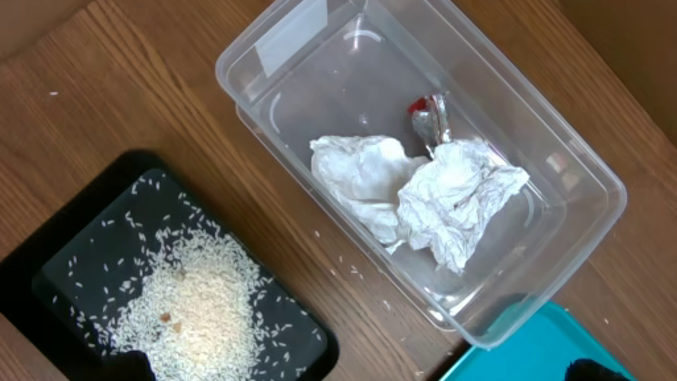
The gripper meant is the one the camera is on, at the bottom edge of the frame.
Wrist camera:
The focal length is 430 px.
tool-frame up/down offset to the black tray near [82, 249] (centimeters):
12.8 down
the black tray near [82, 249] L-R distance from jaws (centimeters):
26.5 left
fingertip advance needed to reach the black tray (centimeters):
28.1
